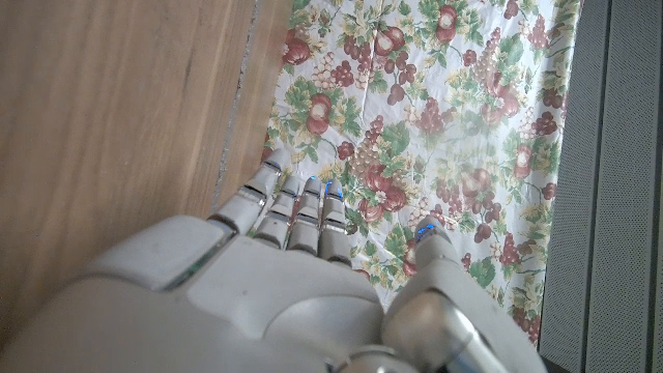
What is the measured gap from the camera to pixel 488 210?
645 millimetres

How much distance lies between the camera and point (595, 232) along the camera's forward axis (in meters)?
1.10

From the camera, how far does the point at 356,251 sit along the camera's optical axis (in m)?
0.59

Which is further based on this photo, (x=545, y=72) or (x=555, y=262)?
(x=555, y=262)

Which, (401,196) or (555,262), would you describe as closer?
(401,196)

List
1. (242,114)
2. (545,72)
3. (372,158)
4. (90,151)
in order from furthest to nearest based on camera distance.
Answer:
(545,72), (372,158), (242,114), (90,151)

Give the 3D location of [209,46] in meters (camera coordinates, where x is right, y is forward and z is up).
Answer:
(-0.106, 0.196, 0.116)

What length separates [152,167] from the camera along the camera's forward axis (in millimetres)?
153

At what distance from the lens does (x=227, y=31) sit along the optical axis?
8.88 inches

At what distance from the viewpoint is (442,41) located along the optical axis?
62.4 cm

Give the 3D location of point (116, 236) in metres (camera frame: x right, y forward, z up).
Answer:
(-0.125, 0.132, -0.022)

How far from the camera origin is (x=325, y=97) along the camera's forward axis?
580mm

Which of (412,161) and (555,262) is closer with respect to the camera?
(412,161)

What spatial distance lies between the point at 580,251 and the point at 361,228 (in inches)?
48.59

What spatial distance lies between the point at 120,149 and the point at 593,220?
65.73 inches

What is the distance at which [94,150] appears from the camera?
0.354 feet

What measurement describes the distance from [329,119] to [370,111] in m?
0.11

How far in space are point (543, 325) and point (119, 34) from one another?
176.6 cm

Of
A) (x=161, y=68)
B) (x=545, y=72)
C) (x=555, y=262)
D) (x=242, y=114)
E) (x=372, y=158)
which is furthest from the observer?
(x=555, y=262)

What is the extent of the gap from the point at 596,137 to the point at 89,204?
1677mm

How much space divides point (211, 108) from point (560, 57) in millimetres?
927

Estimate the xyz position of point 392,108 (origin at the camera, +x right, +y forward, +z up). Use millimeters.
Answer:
(148, 603, 208)

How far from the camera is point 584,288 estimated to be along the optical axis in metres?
1.11
